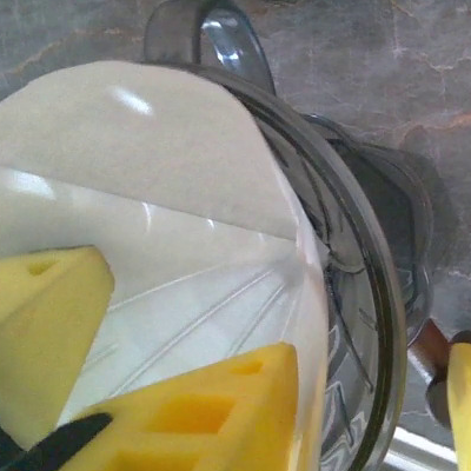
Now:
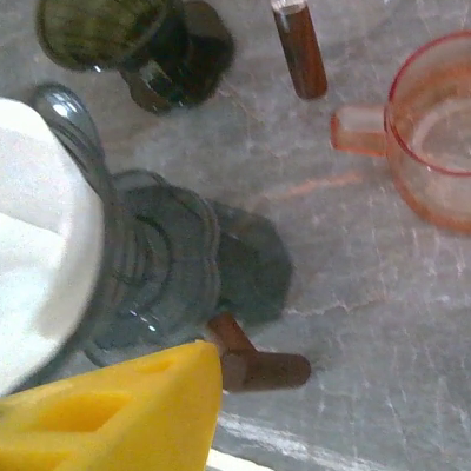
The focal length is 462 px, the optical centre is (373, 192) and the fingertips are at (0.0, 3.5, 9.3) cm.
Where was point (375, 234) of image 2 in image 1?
out of view
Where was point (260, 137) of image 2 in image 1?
[413, 40]
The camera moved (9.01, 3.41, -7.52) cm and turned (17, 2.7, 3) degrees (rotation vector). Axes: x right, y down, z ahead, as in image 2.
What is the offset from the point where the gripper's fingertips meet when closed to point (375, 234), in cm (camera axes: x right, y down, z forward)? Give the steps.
In image 1: out of view, so can't triangulate
Estimated depth ≈ 30.2 cm
Right of the camera = (x - centre x) · depth / focal length = (375 - 373) · 30.2 / 462 = 0.1 cm
Down from the camera = (y - centre y) · depth / focal length = (234 - 192) · 30.2 / 462 = 2.7 cm
Offset = (right, down, depth) - fingertips = (0.1, 2.7, 30.2) - (0.0, 3.5, 9.3) = (0.1, -0.8, 20.9) cm
Between the fingers? no
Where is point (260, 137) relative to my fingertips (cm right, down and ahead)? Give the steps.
In image 1: (413, 40)
Lens distortion: small
Without the rotation = (413, 40) rotated by (-17, -2.7, -3) degrees = (385, 181)
Disparity in x = 385 - 260 = 125 px
Pixels from centre = 385 - 373 = 12 px
Depth = (focal length · move right - pixels from centre · move ahead) / disparity = (462 · 9.01 - 12 · (-7.52)) / 125 = (4162.62 - (-90.24)) / 125 = 4252.86 / 125 = 34.0 cm
Right of the camera = (x - centre x) · depth / focal length = (260 - 373) · 34.0 / 462 = -8.3 cm
Down from the camera = (y - centre y) · depth / focal length = (137 - 192) · 34.0 / 462 = -4.0 cm
Offset = (right, down, depth) - fingertips = (-8.3, -4.0, 34.0) - (0.0, 3.5, 9.3) = (-8.3, -7.5, 24.7) cm
Between the fingers? no
